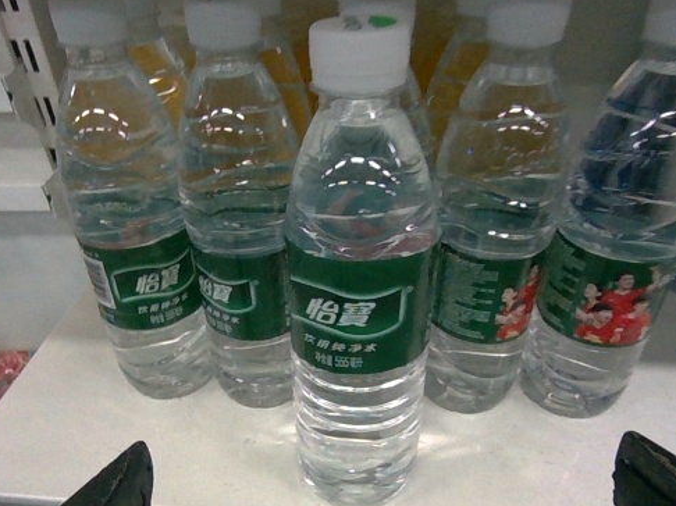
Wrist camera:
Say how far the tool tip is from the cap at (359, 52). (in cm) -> My estimate: 12.6cm.
